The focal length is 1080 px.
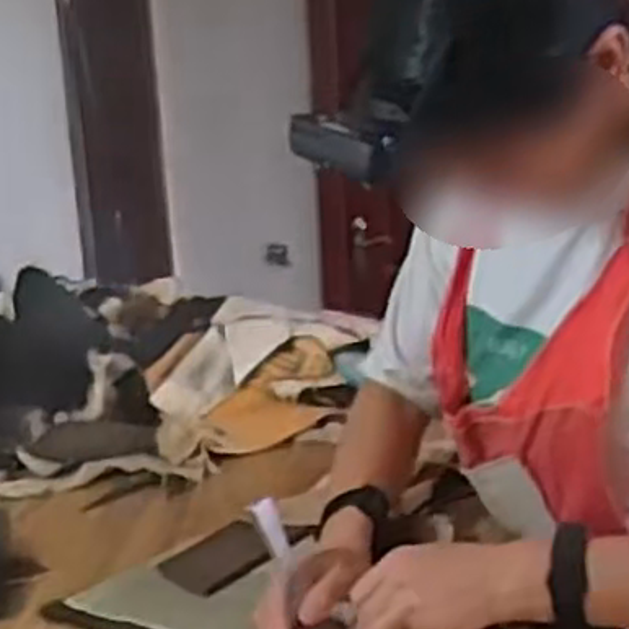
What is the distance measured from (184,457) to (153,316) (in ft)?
1.611

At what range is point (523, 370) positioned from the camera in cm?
93.0

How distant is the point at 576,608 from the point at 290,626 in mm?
216

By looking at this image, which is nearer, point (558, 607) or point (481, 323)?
point (558, 607)

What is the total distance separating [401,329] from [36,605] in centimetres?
44.0

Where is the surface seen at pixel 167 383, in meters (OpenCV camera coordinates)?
(-0.212, 0.100, 1.546)

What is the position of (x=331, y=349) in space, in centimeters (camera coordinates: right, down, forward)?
(2.6, 5.5, 168.7)

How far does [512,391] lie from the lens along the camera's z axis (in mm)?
933

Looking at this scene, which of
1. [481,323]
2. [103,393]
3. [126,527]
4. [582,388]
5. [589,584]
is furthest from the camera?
[103,393]

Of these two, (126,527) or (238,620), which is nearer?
(238,620)

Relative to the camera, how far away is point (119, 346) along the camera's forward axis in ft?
5.358

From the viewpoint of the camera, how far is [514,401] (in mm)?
925

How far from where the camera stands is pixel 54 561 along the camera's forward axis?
42.63 inches

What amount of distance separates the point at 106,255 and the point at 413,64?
1.426 metres

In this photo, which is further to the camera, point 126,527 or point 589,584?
point 126,527

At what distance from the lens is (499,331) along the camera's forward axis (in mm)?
959

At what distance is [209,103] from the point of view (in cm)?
289.0

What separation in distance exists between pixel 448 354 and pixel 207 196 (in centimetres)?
200.2

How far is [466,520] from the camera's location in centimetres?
109.4

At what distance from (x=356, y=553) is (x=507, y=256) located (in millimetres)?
289

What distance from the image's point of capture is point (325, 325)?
5.704ft

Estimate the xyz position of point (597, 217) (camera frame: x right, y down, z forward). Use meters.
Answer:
(0.233, -0.079, 0.908)

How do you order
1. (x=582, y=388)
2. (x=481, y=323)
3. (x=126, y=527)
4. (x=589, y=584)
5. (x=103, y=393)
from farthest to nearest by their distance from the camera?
(x=103, y=393) → (x=126, y=527) → (x=481, y=323) → (x=582, y=388) → (x=589, y=584)
